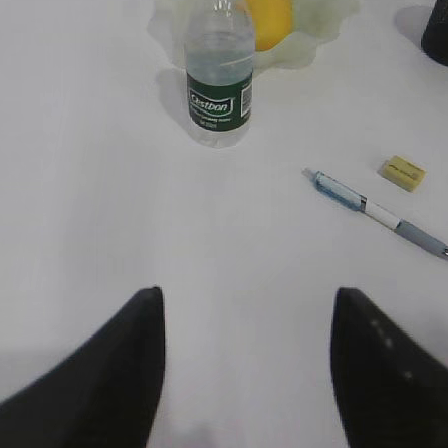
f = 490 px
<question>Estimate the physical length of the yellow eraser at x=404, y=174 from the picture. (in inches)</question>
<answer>1.4</answer>
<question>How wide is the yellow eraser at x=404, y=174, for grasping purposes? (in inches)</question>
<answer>0.9</answer>
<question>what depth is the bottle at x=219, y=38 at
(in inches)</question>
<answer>15.2</answer>
